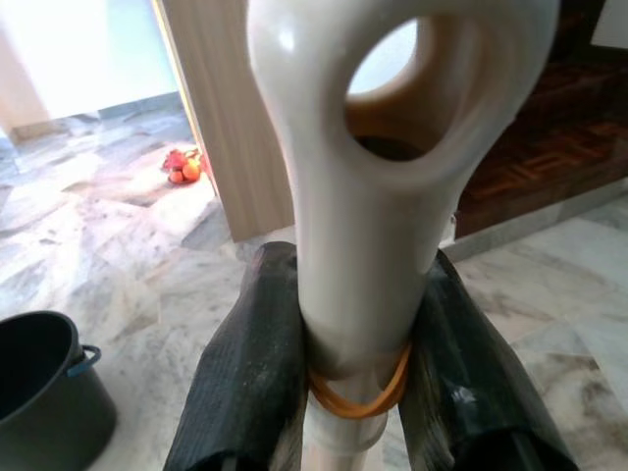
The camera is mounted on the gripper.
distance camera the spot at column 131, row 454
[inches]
Roughly 34.4 in.
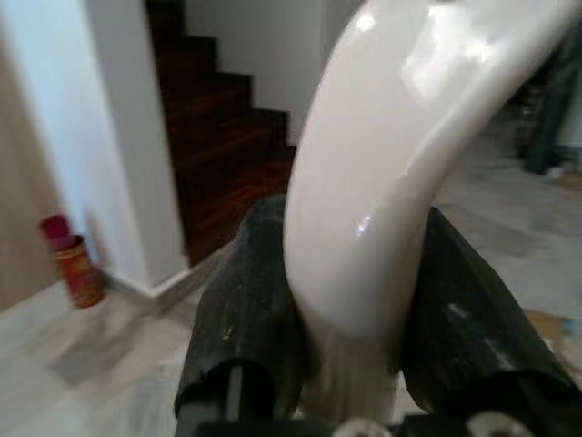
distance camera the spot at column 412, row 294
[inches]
Roughly 2.4 in.
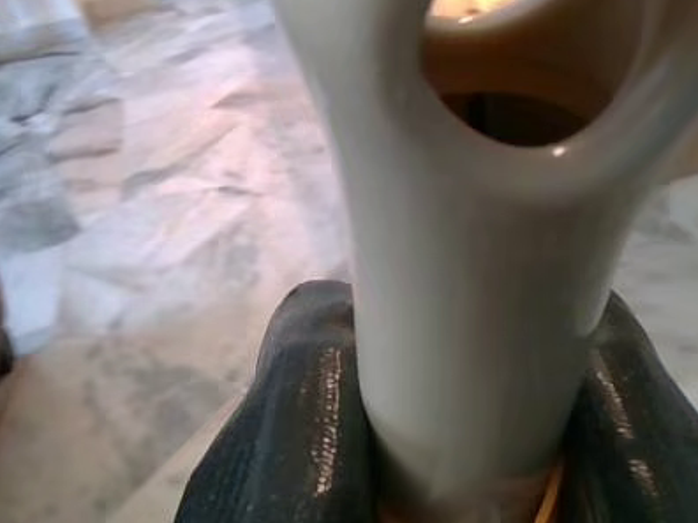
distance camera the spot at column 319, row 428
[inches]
Roughly 2.5 in.
